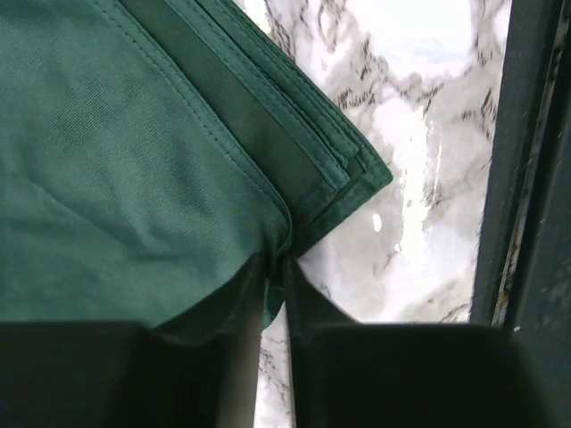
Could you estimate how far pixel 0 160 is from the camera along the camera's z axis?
0.488ft

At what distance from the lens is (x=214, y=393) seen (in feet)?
0.191

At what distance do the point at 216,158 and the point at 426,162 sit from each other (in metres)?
0.082

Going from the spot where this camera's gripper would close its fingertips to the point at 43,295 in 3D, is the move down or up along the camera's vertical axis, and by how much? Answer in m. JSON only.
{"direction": "down", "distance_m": 0.020}

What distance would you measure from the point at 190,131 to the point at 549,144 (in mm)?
135

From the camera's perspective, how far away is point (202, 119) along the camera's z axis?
0.134m

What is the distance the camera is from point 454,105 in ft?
0.411

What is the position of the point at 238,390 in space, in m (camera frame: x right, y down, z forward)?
(-0.010, 0.035, 0.071)

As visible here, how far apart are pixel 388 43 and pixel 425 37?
0.012m

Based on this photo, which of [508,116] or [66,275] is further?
[66,275]

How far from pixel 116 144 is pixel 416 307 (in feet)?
0.485

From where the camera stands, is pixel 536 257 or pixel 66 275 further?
pixel 66 275

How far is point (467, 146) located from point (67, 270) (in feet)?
0.609

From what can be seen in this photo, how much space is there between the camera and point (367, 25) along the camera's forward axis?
11.9 cm

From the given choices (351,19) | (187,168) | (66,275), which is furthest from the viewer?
(66,275)

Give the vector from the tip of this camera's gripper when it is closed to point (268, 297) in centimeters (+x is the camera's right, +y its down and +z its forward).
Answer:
(-0.2, 1.7, 0.7)

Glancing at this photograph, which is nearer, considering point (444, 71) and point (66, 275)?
point (444, 71)

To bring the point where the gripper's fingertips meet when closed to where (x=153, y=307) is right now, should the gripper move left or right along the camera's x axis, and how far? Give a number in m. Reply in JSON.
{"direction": "left", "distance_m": 0.060}

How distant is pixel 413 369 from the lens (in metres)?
0.031

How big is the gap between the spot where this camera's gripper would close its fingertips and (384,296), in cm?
5.4

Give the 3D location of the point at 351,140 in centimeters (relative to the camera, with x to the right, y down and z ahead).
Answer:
(2.4, -2.9, 13.0)

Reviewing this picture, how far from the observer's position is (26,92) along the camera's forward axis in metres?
0.137

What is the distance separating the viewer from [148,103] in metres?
0.134

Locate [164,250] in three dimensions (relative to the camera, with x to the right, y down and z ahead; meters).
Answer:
(-0.055, 0.014, 0.156)

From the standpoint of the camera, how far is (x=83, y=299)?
17.3 cm

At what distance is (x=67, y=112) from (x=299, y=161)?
0.095 m

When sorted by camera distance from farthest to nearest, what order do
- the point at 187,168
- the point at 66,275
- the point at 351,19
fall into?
the point at 66,275 > the point at 187,168 > the point at 351,19
